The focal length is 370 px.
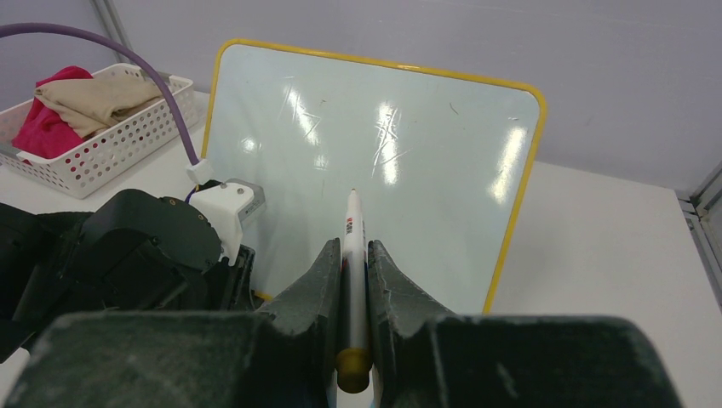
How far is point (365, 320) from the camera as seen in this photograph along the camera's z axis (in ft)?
0.328

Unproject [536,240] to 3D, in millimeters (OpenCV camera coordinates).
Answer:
(254, 50, 525)

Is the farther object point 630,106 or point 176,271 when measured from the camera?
point 630,106

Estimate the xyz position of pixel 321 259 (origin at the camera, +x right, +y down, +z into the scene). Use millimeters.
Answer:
(-12, 17, 118)

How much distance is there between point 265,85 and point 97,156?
363mm

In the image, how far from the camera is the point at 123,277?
214mm

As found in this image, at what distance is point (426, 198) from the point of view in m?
0.357

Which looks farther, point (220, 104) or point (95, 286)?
point (220, 104)

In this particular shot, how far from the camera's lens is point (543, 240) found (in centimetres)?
52.5

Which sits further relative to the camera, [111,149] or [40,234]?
[111,149]

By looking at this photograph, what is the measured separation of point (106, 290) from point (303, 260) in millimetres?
202

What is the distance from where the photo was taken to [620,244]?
519 millimetres

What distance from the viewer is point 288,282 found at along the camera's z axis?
1.328 feet

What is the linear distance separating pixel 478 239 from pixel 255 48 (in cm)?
30.4

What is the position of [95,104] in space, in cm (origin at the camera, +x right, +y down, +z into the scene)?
(-42.4, -16.3, 58.7)

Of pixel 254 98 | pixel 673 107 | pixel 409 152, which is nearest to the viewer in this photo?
pixel 409 152

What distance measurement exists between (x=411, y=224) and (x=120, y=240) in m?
0.243

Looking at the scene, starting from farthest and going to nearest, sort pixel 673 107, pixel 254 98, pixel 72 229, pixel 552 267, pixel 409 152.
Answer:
pixel 673 107 → pixel 552 267 → pixel 254 98 → pixel 409 152 → pixel 72 229

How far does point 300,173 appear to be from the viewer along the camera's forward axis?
0.390 metres

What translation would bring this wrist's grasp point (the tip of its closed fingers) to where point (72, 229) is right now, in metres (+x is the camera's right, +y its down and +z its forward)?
(-0.184, -0.001, 0.086)

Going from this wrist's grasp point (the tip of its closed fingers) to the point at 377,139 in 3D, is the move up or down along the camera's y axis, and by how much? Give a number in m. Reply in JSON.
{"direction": "up", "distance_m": 0.082}

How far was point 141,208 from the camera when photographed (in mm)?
213

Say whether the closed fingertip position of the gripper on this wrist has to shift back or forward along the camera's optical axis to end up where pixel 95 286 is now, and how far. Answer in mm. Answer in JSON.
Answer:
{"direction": "forward", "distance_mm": 64}

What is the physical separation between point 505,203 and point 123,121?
603mm

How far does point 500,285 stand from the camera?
1.537 ft

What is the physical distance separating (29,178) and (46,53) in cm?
28.1

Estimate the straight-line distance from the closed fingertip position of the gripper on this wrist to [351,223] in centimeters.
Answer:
2.2
